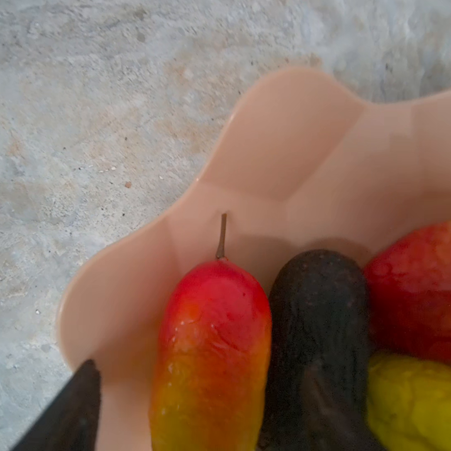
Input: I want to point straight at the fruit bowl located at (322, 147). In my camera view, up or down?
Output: up
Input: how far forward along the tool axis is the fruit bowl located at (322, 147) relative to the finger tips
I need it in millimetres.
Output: 50
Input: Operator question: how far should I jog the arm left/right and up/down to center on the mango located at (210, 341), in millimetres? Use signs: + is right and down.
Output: 0, -9
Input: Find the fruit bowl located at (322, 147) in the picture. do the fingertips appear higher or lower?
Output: lower
